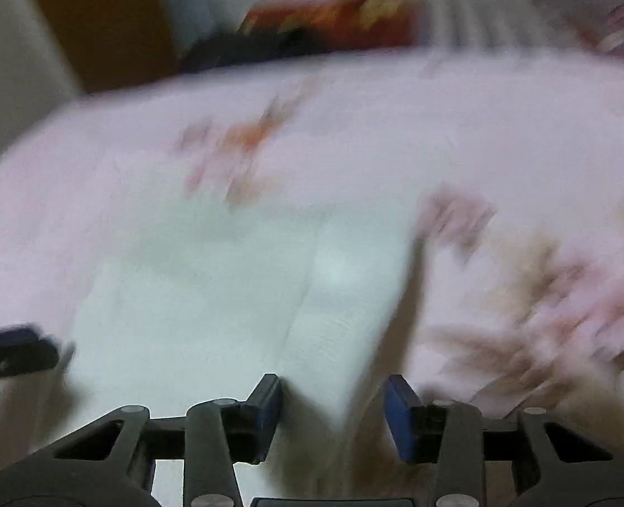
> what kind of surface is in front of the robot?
it's a light pinkish fabric with a floral print, maybe a bedsheet.
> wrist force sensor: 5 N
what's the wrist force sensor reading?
5 newtons
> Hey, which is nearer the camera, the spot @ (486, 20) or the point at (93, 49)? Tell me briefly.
Looks like the spot @ (486, 20).
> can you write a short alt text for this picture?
a blurry view past two dark gripper fingers toward a pale folded sheet of material on a flowery fabric.
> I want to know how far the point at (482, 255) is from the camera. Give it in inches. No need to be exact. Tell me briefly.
It's roughly 9 inches from the lens.
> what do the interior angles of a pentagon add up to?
they add up to 540 degrees.
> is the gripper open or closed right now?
it's open, with a clear gap between the two fingers.
